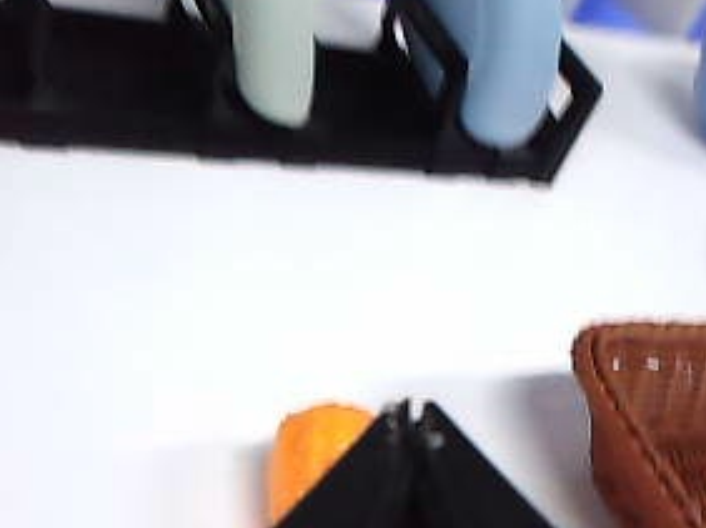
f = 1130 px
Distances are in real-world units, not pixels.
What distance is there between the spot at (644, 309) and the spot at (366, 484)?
57.1 centimetres

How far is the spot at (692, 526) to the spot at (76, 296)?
27.6 centimetres

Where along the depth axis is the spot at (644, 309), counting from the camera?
65.4 centimetres

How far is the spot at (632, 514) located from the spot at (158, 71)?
34.3 centimetres

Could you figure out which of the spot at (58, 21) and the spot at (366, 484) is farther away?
The spot at (58, 21)

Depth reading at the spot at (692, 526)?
43.2 centimetres

